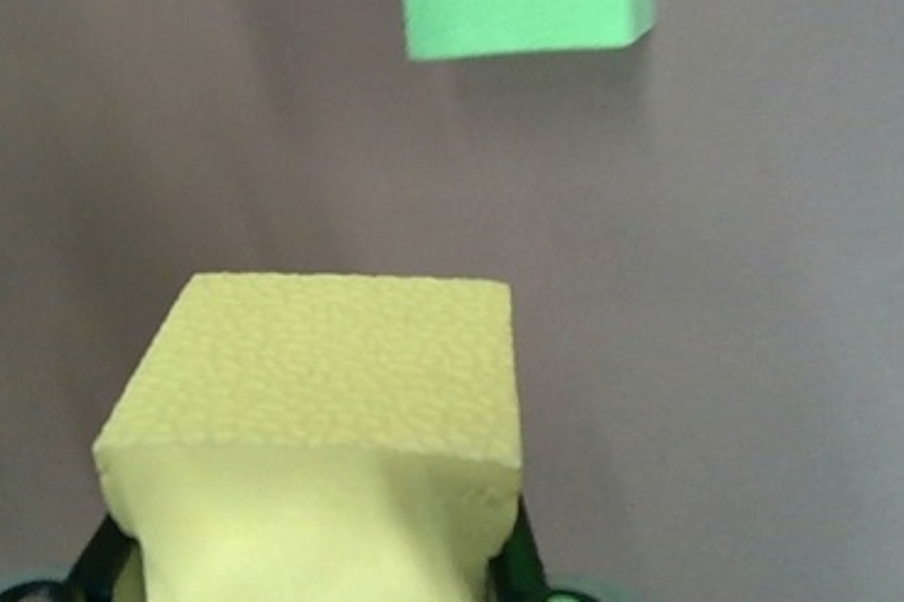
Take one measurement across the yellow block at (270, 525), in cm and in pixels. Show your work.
Actual span ~ 5.4 cm
Endpoints: (121, 525), (509, 525)
Apparent span = 509 - 121 = 388 px
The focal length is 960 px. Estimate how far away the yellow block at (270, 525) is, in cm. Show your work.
Depth = focal length * actual span / apparent span = 960 * 5.4 / 388 = 13.4 cm
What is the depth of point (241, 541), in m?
0.133
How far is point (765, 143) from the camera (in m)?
0.294
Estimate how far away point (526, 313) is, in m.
0.337
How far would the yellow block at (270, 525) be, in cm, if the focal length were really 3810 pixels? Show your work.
Depth = focal length * actual span / apparent span = 3810 * 5.4 / 388 = 53.0 cm
